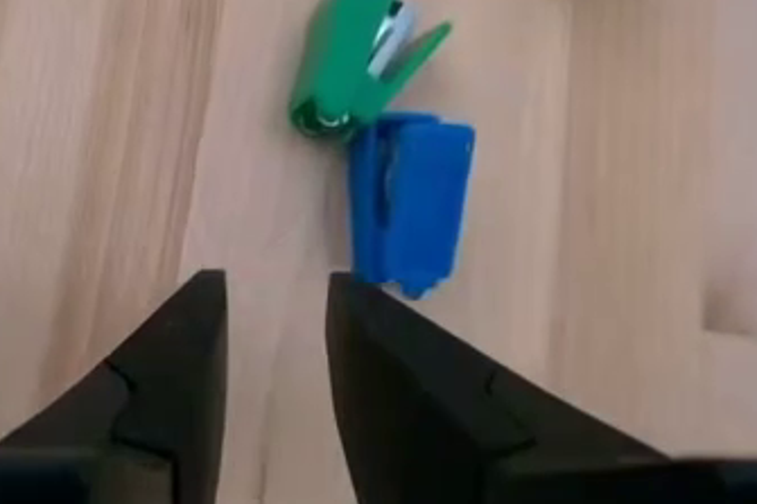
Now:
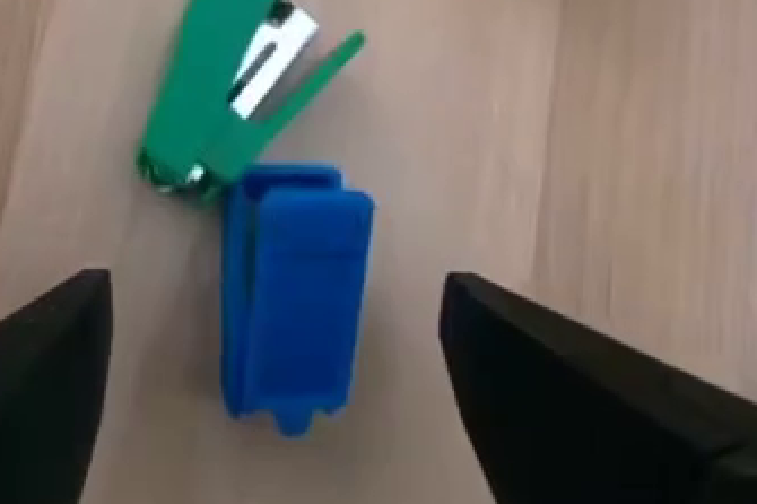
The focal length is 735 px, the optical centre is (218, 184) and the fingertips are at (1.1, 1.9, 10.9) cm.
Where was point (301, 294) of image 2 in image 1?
[425, 196]
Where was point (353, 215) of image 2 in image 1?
[463, 141]
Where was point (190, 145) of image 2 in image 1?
[344, 98]
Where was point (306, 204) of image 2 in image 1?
[433, 134]
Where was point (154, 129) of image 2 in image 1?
[318, 86]
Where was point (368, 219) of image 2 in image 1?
[472, 144]
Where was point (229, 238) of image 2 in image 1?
[361, 166]
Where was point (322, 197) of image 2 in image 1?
[443, 130]
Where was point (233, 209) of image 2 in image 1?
[367, 144]
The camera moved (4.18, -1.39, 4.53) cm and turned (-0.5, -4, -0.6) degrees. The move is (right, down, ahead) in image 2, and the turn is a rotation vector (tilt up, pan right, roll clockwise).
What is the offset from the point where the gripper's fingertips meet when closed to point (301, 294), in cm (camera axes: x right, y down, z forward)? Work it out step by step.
Match in image 1: (425, 196)
Lens distortion: small
With the camera's turn undone = (425, 196) rotated by (0.5, 4, 0.6) degrees = (481, 192)
Disparity in x = 481 − 301 = 180 px
Pixels from centre = 481 − 218 = 263 px
Depth = (focal length × move right − pixels from centre × move ahead) ÷ disparity = (735 × 4.18 − 263 × 4.53) ÷ 180 = (3072.3 − 1191.39) ÷ 180 = 1880.91 ÷ 180 = 10.4 cm
Right of the camera = (x − centre x) × depth ÷ focal length = (301 − 218) × 10.4 ÷ 735 = 1.2 cm
Down from the camera = (y − centre y) × depth ÷ focal length = (294 − 184) × 10.4 ÷ 735 = 1.6 cm
From the fingertips = (right, down, depth) − fingertips = (1.2, 1.6, 10.4) − (1.1, 1.9, 10.9) = (0.1, -0.3, -0.5) cm
Is that point where the fingertips would close? yes
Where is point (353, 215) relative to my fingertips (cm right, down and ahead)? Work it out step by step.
Match in image 1: (463, 141)
Lens distortion: small
With the camera's turn undone = (463, 141) rotated by (0.5, 4, 0.6) degrees = (522, 136)
Disparity in x = 522 − 353 = 169 px
Pixels from centre = 522 − 218 = 304 px
Depth = (focal length × move right − pixels from centre × move ahead) ÷ disparity = (735 × 4.18 − 304 × 4.53) ÷ 169 = (3072.3 − 1377.12) ÷ 169 = 1695.18 ÷ 169 = 10.0 cm
Right of the camera = (x − centre x) × depth ÷ focal length = (353 − 218) × 10.0 ÷ 735 = 1.8 cm
Down from the camera = (y − centre y) × depth ÷ focal length = (215 − 184) × 10.0 ÷ 735 = 0.4 cm
From the fingertips = (right, down, depth) − fingertips = (1.8, 0.4, 10.0) − (1.1, 1.9, 10.9) = (0.7, -1.5, -0.9) cm
Is that point where the fingertips would close? maybe
